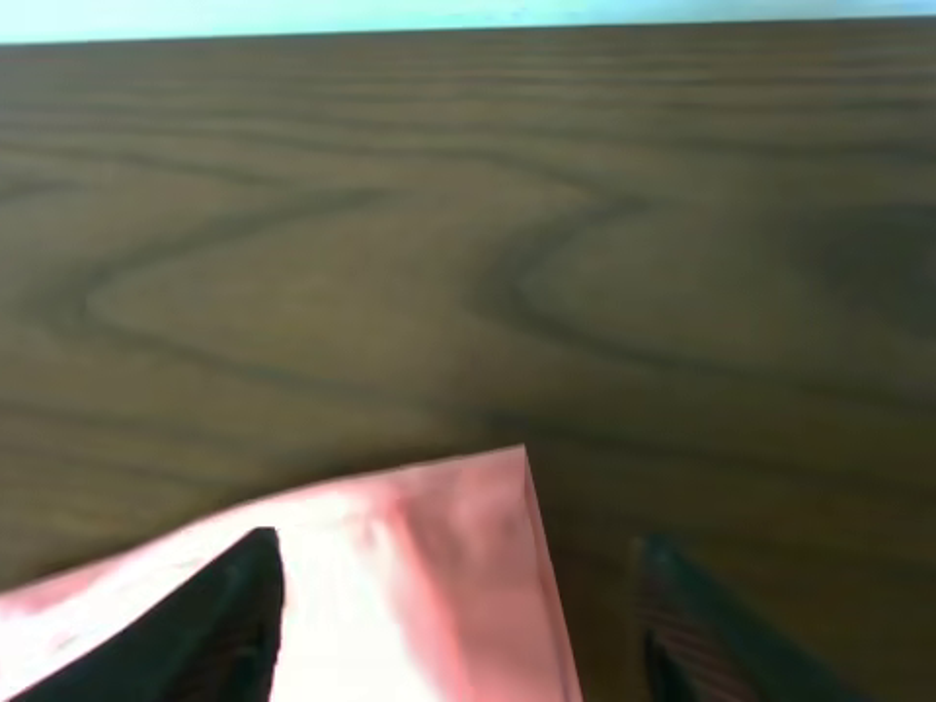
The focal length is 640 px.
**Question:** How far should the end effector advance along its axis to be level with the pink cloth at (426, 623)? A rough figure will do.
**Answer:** approx. 3 cm

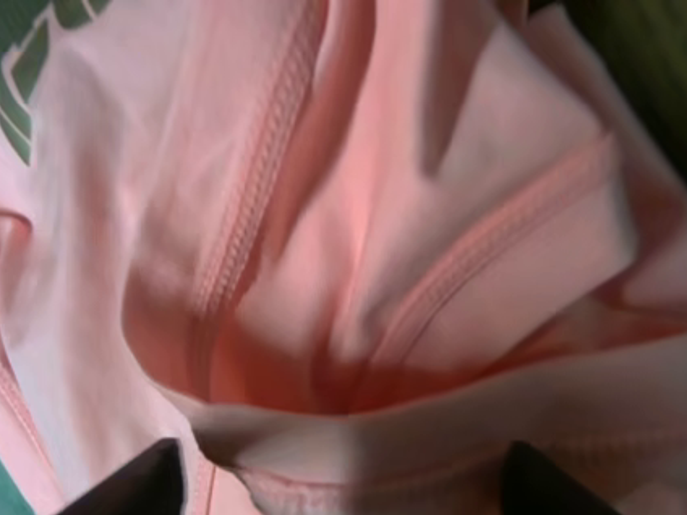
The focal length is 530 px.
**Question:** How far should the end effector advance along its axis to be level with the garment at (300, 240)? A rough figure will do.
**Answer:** approx. 5 cm

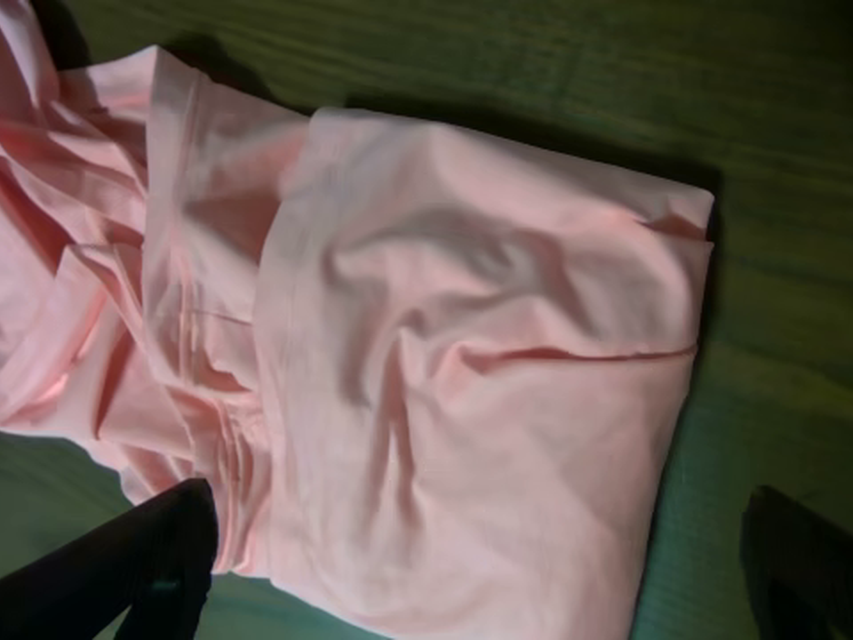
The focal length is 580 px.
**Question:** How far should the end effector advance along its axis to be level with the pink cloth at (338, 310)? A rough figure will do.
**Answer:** approx. 13 cm

